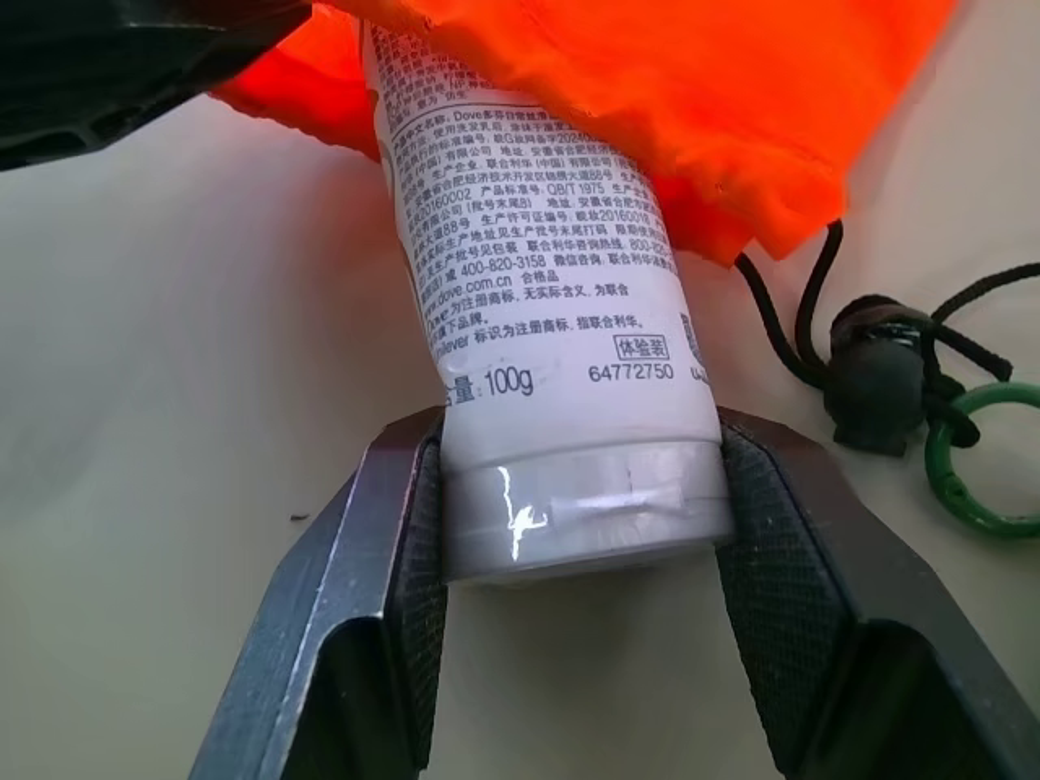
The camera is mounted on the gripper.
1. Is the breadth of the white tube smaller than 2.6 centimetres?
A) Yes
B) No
B
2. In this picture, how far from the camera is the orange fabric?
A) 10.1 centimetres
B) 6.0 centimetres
A
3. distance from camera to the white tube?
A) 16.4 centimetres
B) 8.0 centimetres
B
